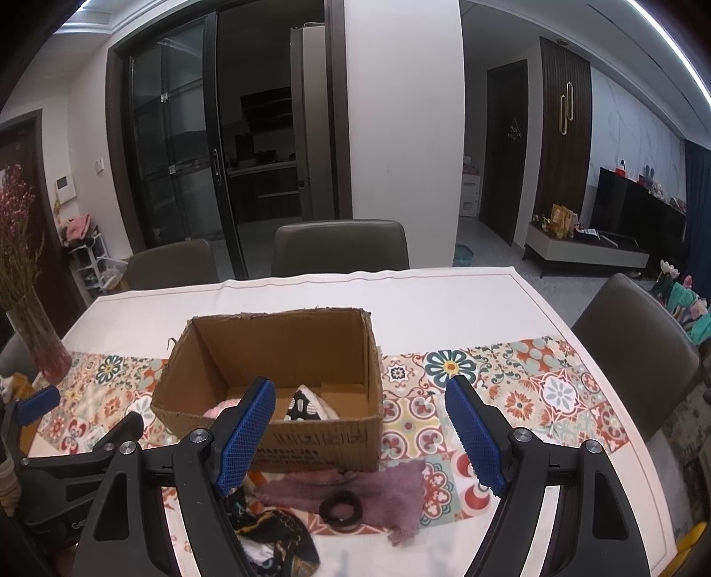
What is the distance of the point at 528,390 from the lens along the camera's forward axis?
380 mm

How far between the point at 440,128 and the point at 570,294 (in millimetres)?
1809

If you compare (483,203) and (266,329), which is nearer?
(266,329)

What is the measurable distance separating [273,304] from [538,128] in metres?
2.71

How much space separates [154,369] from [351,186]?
4.036 ft

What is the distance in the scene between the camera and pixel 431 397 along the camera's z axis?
392 mm

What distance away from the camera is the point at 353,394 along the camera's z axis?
0.39 metres

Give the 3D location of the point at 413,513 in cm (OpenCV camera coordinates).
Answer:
(5.7, 22.5, 23.0)

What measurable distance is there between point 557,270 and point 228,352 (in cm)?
272.8

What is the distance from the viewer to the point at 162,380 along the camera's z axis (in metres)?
0.23

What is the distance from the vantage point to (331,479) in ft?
0.87

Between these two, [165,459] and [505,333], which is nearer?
[165,459]

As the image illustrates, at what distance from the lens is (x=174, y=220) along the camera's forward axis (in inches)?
58.72

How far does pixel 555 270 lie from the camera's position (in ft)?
6.90

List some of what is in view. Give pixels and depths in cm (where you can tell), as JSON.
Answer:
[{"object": "mauve cloth", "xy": [355, 491], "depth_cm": 27.1}, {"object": "open cardboard box", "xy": [319, 440], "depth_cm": 22.2}, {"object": "black patterned scarf", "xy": [276, 539]}, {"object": "black-and-white patterned pouch", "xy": [306, 404], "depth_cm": 32.0}, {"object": "black hair tie", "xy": [341, 511]}]

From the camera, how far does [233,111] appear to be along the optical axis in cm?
255.7

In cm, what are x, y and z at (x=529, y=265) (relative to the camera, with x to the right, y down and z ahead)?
(168.4, -39.8, 232.3)

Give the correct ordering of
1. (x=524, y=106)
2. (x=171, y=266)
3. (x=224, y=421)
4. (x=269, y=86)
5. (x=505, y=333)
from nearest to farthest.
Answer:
(x=224, y=421), (x=505, y=333), (x=171, y=266), (x=524, y=106), (x=269, y=86)
